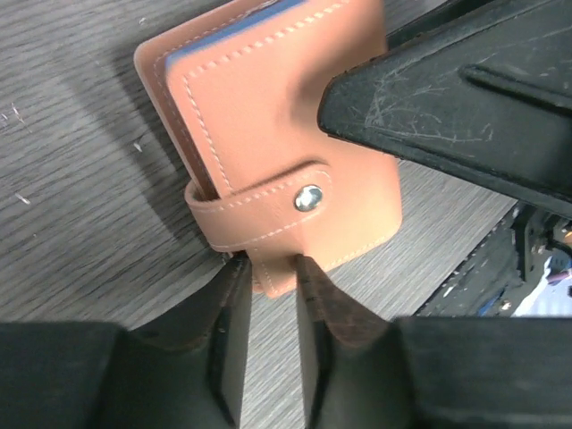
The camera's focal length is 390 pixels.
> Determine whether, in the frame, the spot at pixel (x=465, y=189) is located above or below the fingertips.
Above
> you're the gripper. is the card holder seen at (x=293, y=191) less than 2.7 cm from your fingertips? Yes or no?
No
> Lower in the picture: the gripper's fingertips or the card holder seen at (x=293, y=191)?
The gripper's fingertips
